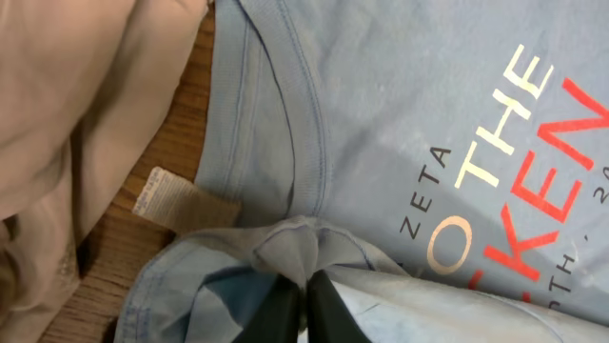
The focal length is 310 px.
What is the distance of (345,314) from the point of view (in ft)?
0.211

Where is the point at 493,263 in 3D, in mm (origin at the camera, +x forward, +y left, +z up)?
(212, -130, -63)

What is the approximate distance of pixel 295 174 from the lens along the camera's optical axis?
17.0 cm

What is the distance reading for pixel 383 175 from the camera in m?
0.184

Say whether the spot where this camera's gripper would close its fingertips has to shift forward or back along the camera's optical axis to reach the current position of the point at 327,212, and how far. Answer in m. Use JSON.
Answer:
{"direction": "forward", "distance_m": 0.085}

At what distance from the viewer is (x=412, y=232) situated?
0.637 feet

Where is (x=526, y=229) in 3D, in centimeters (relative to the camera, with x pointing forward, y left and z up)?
(21.5, -15.5, -4.0)

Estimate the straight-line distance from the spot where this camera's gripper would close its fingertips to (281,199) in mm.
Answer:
78

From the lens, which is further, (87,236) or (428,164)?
(428,164)

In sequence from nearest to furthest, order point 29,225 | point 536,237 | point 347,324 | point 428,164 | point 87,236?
point 347,324
point 29,225
point 87,236
point 428,164
point 536,237

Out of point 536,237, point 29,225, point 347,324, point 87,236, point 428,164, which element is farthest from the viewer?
point 536,237

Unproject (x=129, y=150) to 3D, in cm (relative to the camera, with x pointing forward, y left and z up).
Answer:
(14.0, 8.0, 1.0)

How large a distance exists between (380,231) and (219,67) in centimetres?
13.0

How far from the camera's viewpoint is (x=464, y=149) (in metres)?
0.195

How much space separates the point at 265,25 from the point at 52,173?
0.112m

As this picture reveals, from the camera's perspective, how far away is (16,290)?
0.411ft

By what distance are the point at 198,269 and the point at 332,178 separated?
8.5 cm

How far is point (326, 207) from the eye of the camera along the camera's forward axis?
179mm

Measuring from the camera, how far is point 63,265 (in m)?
0.129

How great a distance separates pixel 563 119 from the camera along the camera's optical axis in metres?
0.210

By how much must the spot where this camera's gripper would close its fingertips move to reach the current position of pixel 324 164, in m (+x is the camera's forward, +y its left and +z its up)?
(0.078, -0.012, 0.038)

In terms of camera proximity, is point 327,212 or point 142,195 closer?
point 142,195

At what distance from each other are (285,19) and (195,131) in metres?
0.072

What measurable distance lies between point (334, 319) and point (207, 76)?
133 millimetres

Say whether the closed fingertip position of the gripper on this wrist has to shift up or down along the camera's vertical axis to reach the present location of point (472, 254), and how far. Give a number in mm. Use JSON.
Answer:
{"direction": "down", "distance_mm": 22}

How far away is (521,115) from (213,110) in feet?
0.639

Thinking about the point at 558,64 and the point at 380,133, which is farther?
the point at 558,64
